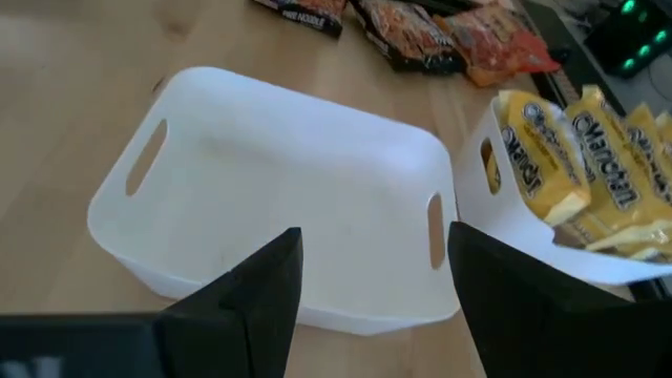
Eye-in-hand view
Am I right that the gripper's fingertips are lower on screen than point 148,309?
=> no
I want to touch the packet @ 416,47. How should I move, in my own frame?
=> 90 millimeters right; 68 millimeters up; 354 millimeters forward
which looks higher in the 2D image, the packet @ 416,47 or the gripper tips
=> the packet @ 416,47
